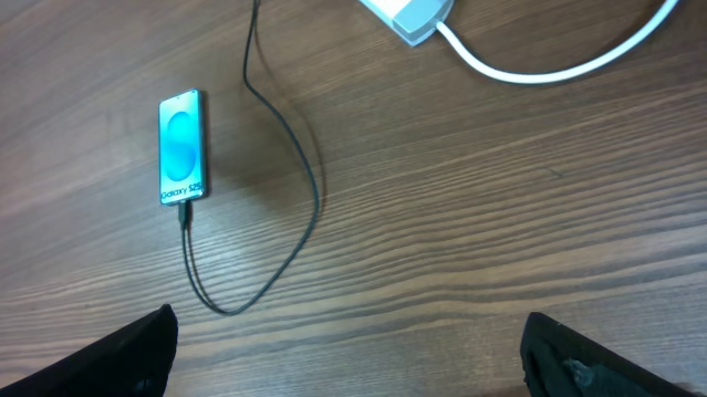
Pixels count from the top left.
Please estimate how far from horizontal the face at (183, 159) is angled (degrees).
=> 1
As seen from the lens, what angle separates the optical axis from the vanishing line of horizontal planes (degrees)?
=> 69
